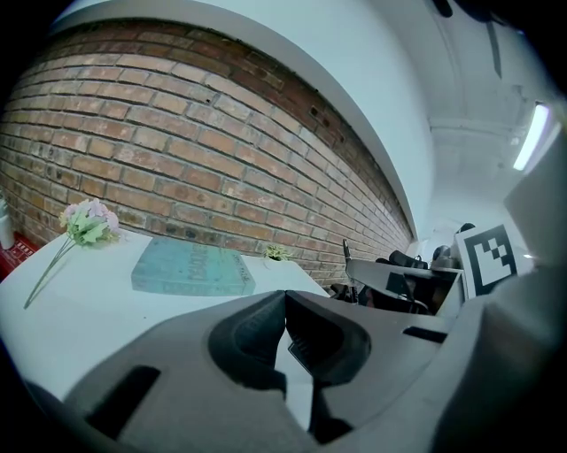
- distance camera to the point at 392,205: 1.038 m.
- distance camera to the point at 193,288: 0.211 m.
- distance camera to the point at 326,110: 0.453 m.
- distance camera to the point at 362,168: 0.673 m.
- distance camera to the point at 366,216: 0.834 m.
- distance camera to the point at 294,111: 0.401 m.
